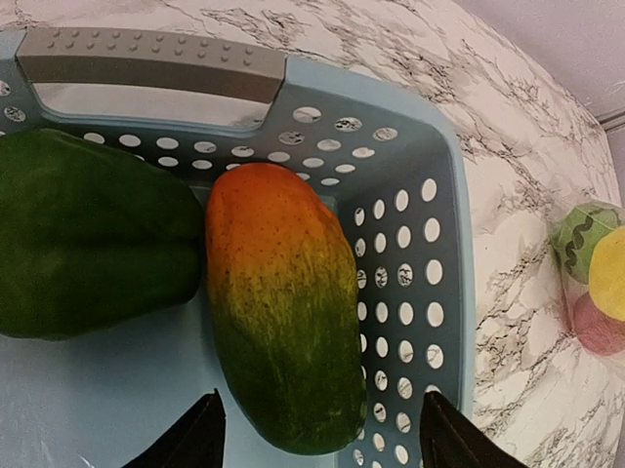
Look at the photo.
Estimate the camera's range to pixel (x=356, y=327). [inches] 4.7 inches
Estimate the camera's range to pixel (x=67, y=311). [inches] 3.0 inches
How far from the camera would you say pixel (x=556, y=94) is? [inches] 14.3 inches
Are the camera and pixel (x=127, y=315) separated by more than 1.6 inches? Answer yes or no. yes
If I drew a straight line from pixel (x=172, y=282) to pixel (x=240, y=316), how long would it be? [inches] 1.0 inches
